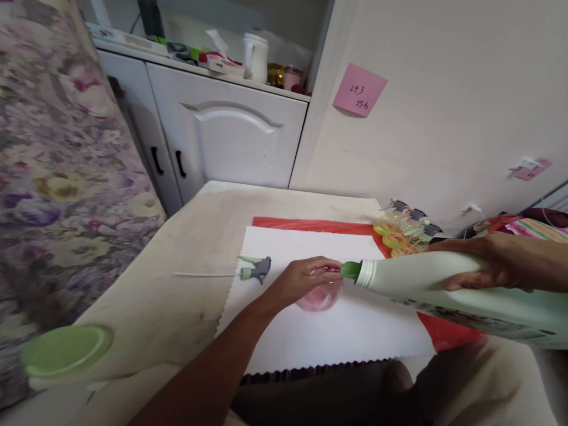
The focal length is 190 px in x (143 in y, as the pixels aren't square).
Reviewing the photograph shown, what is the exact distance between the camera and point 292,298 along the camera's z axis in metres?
0.28

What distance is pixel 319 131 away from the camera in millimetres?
661

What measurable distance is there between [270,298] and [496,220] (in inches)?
60.61

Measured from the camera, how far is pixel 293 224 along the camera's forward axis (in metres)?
0.59

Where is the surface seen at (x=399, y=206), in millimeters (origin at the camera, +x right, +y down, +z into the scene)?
(368, -28, 552)

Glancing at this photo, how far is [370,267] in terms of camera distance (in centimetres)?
26.5

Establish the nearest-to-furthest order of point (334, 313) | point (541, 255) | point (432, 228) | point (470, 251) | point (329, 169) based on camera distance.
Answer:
point (541, 255)
point (470, 251)
point (334, 313)
point (432, 228)
point (329, 169)

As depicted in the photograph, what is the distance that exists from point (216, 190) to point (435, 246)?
0.69 meters

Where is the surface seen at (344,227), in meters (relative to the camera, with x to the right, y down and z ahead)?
(0.210, 0.067, 0.635)

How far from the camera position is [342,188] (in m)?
0.83

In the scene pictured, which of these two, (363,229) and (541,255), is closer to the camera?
(541,255)

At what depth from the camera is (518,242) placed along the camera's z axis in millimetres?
139

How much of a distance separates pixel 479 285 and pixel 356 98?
2.293 feet

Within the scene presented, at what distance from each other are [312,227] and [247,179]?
399 millimetres

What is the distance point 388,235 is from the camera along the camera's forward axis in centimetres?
58.7

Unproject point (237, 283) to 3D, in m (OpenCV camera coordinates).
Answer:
(-0.088, 0.186, 0.416)

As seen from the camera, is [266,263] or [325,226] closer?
[266,263]

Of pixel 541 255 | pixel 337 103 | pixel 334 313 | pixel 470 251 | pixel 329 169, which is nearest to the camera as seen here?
pixel 541 255

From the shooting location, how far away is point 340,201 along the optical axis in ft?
2.58

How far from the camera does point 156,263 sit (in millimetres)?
458

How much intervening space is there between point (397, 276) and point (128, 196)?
53.9cm

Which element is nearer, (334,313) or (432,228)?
(334,313)

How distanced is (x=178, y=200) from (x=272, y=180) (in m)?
0.42
